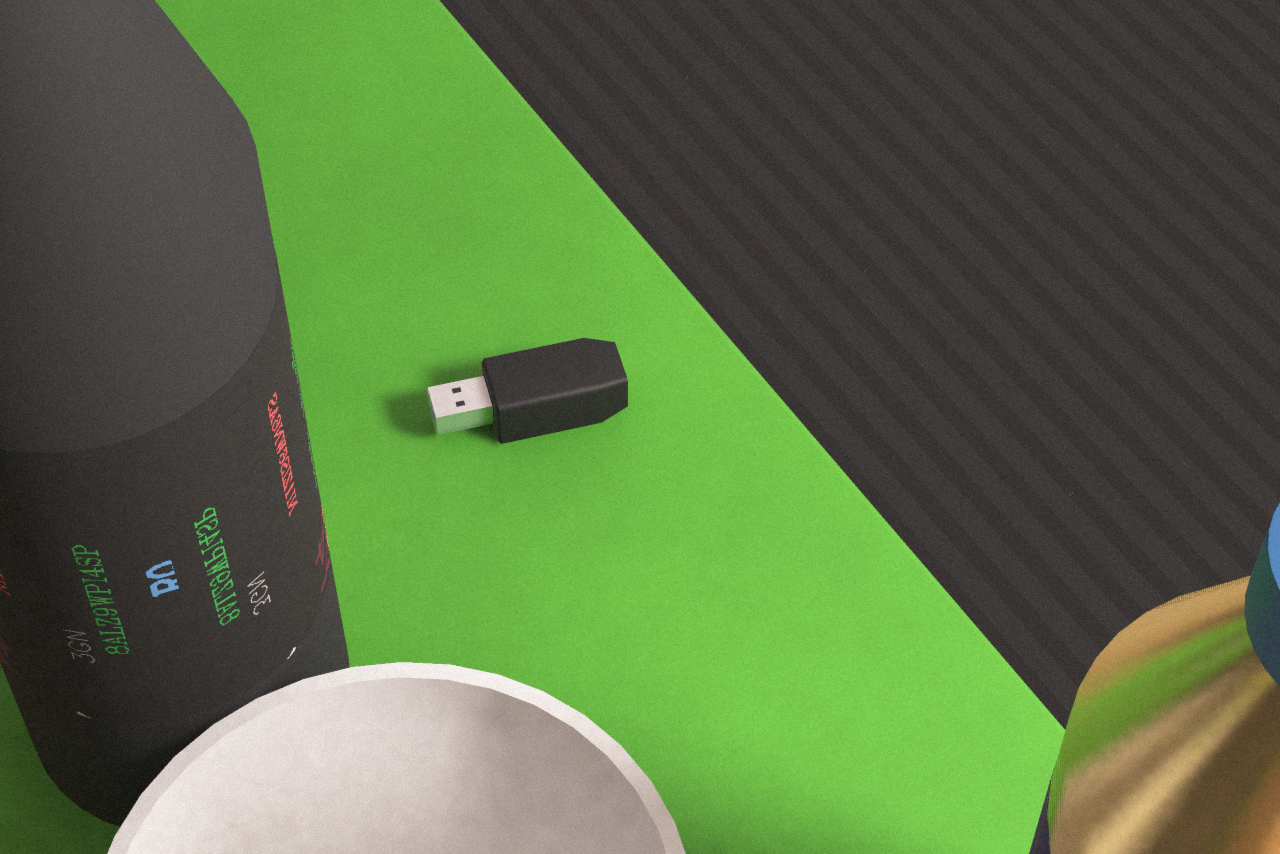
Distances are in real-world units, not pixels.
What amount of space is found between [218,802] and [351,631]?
0.058 meters

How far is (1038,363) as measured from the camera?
146.0 cm

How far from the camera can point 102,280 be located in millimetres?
311

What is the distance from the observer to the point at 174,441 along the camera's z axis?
0.338m

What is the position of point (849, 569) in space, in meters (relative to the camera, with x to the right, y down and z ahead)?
(0.041, 0.028, 0.458)

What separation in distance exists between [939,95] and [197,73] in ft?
4.335

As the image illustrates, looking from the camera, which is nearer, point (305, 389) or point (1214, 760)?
point (1214, 760)

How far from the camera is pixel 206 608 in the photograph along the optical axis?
371 mm

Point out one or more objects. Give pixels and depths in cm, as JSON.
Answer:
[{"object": "plug", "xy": [535, 391], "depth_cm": 46.9}]

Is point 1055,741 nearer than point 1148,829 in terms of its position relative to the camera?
No

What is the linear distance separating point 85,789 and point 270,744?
0.040 meters

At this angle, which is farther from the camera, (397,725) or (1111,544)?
(1111,544)

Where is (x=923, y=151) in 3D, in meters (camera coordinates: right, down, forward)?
(0.190, -0.184, 1.571)

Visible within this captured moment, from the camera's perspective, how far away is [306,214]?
51.5cm

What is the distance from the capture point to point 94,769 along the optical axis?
40.8 cm

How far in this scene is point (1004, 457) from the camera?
4.646 ft

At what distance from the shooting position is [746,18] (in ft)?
5.412

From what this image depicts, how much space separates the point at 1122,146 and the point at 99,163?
1.339 m
